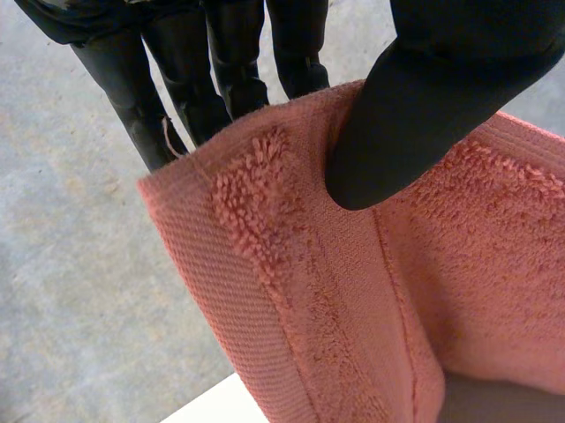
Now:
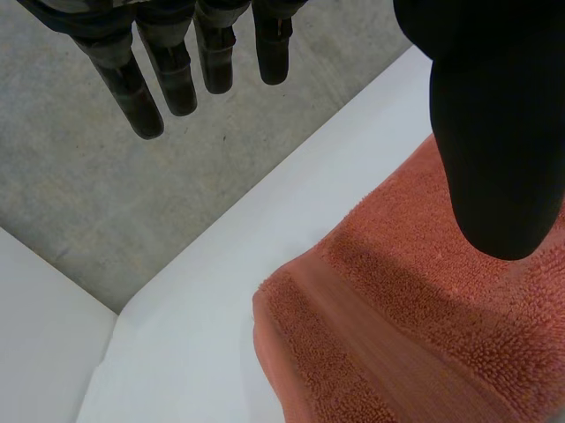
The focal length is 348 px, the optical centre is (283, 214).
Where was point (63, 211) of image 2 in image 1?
[41, 372]
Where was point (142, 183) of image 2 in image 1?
[127, 355]
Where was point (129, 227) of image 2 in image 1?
[100, 398]
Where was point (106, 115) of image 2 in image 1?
[115, 289]
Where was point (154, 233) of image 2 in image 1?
[123, 407]
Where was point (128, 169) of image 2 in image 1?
[118, 340]
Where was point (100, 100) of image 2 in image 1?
[114, 275]
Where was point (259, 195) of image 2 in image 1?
[235, 390]
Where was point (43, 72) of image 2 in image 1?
[74, 246]
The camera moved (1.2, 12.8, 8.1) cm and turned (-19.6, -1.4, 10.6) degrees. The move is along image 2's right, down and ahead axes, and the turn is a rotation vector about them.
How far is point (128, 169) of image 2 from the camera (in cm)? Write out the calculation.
Match in image 1: (118, 340)
Lens distortion: small
With the camera's turn undone = (118, 340) rotated by (19.6, 1.4, -10.6) degrees = (153, 241)
Disparity in y = 241 − 169 = 72 px
Pixels from centre = 241 − 214 = 27 px
Depth = (focal length × move down − pixels from centre × move ahead) ÷ disparity = (348 × 12.8 − 27 × 8.1) ÷ 72 = (4454.4 − 218.7) ÷ 72 = 4235.7 ÷ 72 = 58.8 cm
